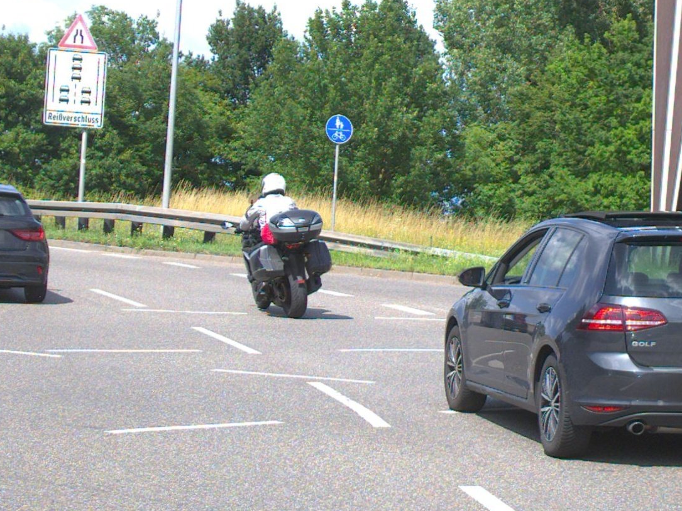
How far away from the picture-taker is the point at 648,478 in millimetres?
12120

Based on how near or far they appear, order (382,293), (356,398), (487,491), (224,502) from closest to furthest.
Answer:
(224,502) < (487,491) < (356,398) < (382,293)

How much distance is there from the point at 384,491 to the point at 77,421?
3.32m

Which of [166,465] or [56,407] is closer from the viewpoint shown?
[166,465]

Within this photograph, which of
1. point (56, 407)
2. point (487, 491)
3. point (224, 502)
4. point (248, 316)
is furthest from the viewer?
point (248, 316)

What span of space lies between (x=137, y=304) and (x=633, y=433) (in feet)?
48.0

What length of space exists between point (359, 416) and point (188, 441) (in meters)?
2.25

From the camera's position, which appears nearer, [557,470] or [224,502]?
[224,502]

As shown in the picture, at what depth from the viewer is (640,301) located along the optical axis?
12.1 m

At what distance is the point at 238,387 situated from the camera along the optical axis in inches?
670

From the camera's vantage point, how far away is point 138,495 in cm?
1074

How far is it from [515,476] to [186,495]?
2.02 metres

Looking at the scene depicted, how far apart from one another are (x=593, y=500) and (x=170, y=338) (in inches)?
422

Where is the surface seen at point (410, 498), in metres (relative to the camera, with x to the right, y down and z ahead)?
(0.36, 1.24, 11.10)

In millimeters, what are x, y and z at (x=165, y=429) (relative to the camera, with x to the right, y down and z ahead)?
(-1132, 1111, 13876)

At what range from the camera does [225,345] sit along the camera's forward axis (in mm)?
20949

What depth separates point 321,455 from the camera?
12.8m

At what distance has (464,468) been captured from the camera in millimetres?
12381

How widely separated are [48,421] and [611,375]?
3.98 meters

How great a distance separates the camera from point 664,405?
38.4ft

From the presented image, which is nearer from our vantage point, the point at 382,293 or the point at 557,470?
the point at 557,470

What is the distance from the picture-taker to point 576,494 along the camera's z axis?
11.3 meters

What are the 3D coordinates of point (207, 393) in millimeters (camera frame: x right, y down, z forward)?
(-1013, 1041, 16366)
